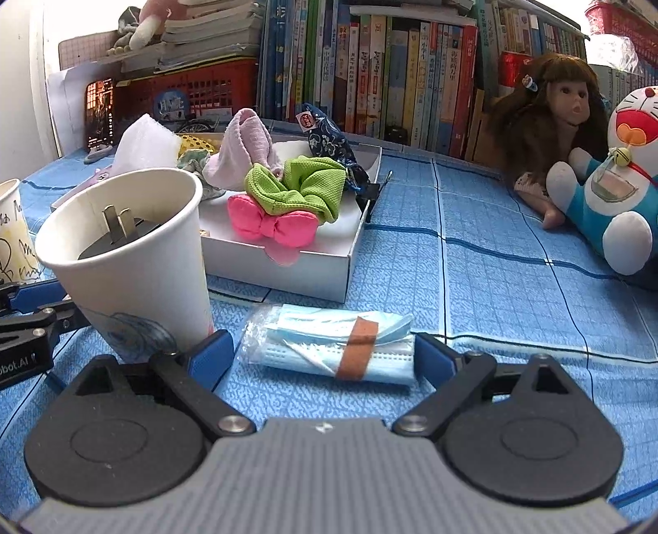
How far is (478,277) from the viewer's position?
0.703ft

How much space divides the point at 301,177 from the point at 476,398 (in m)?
0.193

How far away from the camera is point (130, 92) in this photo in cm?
48.9

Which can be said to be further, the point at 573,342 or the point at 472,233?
the point at 472,233

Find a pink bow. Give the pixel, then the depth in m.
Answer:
(271,226), 0.200 m

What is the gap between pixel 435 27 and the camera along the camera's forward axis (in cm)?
35.8

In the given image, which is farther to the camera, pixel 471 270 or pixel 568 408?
pixel 471 270

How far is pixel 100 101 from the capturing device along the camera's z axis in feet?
1.482

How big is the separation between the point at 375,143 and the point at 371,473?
481 mm

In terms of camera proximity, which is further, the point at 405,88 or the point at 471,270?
the point at 405,88

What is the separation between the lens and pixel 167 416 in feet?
0.177

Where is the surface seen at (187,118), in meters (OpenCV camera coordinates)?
(-0.268, -0.281, 0.487)

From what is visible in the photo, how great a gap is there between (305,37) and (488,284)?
0.473 metres

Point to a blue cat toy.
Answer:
(618, 180)

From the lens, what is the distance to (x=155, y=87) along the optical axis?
479mm

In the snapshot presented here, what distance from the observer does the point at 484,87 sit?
1.251 feet

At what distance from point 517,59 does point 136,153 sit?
0.523 meters

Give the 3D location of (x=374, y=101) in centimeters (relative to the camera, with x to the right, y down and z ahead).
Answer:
(7.9, -28.4, 46.8)

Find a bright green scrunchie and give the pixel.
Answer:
(300,191)

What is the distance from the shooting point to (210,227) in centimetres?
24.4
